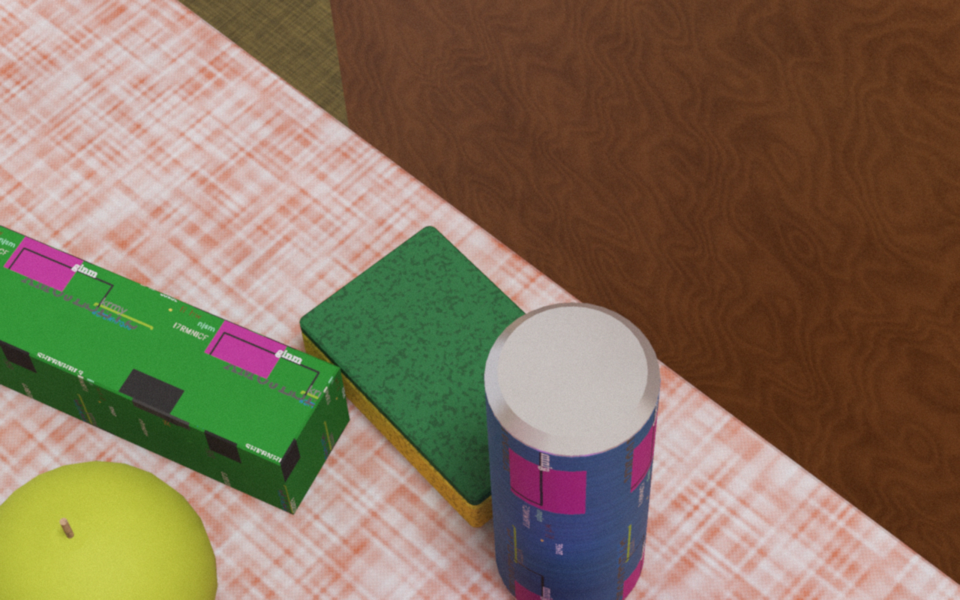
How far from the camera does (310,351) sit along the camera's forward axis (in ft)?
2.388

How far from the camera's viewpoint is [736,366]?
101.0 centimetres

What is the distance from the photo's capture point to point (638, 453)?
0.584 metres

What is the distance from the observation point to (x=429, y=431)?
69.1 cm

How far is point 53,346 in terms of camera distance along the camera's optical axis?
0.696 metres

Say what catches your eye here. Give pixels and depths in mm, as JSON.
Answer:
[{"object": "can", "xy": [571, 451], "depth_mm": 566}]

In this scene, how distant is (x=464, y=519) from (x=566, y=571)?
2.76 inches

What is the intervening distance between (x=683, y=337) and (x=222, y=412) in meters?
0.405

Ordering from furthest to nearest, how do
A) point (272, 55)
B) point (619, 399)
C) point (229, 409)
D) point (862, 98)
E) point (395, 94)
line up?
point (272, 55) → point (395, 94) → point (862, 98) → point (229, 409) → point (619, 399)

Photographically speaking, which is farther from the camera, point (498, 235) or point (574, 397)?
point (498, 235)

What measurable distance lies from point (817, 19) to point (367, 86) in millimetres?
397

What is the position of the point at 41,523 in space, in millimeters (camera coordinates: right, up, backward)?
(-141, -72, -622)

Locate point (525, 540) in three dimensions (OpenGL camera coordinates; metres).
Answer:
(0.015, -0.078, -0.628)

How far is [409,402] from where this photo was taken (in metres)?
0.697

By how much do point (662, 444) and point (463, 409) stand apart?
0.077 metres

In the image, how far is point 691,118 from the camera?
0.878 metres

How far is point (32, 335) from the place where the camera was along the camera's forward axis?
0.699 meters

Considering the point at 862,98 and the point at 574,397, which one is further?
the point at 862,98
